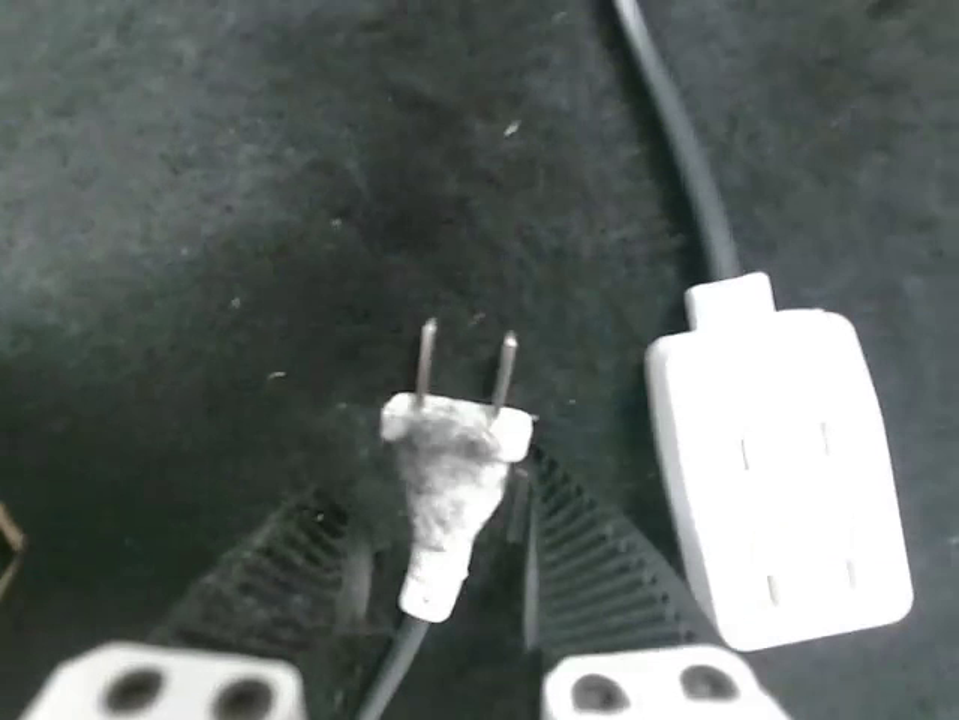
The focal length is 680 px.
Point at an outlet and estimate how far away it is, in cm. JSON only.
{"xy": [781, 464], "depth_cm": 10.2}
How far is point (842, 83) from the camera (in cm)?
10.6
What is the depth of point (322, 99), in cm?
10.7
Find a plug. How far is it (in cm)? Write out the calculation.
Location: (450, 452)
Edge pixels: (381, 436), (502, 494)
Span in the image = sqrt((502 - 381)^2 + (494 - 436)^2) = 134 px
Physical span ≈ 2.3 cm
Depth = focal length * physical span / span in the image = 680 * 2.3 / 134 = 11.7 cm
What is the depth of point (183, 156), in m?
0.109
